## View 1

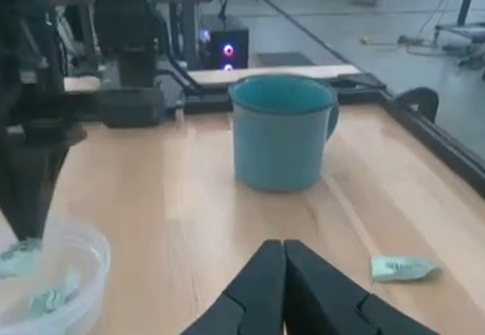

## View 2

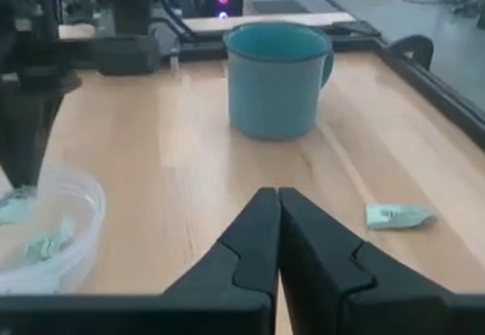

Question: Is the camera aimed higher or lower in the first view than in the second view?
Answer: higher

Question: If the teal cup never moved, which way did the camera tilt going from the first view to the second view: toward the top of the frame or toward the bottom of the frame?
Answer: toward the bottom of the frame

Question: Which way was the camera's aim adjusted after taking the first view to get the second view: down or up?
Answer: down

